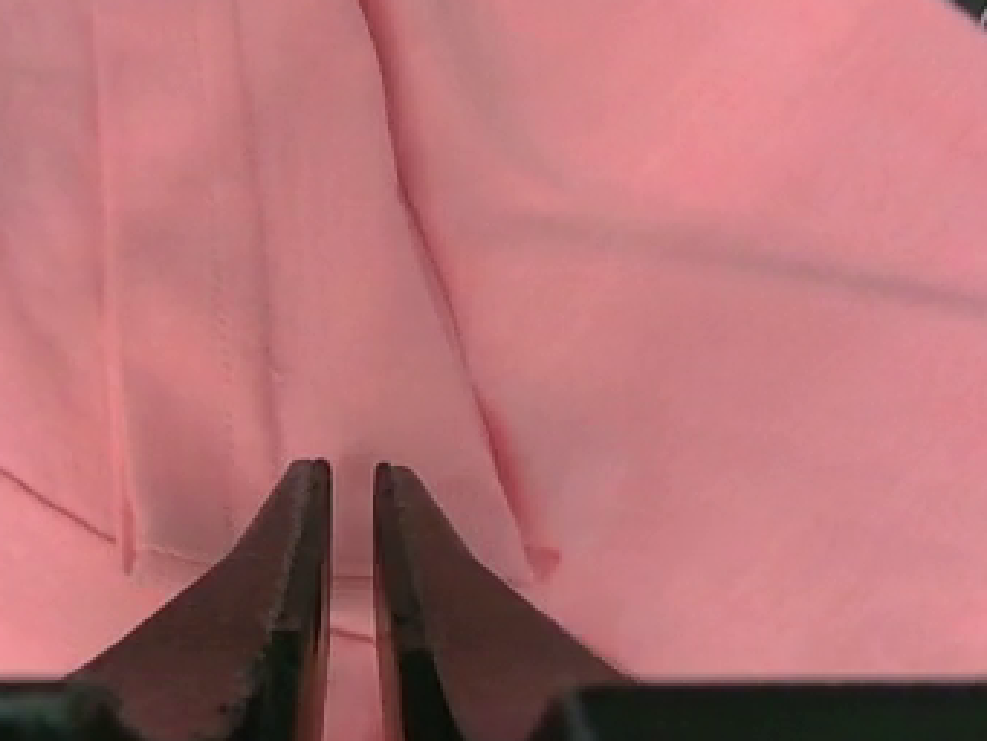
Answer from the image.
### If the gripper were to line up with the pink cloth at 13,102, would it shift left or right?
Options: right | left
left

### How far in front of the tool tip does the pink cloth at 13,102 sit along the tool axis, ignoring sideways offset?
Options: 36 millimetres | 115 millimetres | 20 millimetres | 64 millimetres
64 millimetres

